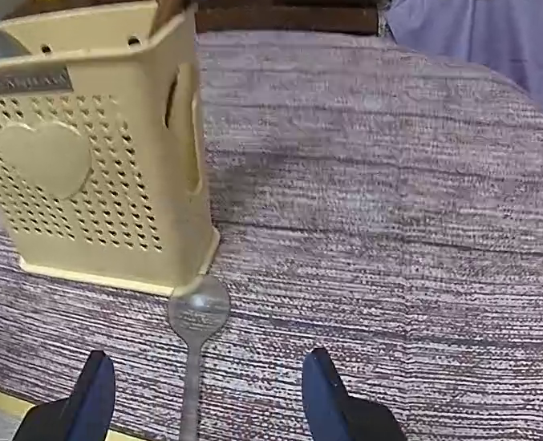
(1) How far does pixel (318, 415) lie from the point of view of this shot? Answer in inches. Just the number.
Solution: 4.1
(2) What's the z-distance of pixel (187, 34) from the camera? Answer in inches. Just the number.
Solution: 8.6
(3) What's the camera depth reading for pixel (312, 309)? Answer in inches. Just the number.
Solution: 10.7
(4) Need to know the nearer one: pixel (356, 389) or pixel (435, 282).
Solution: pixel (356, 389)
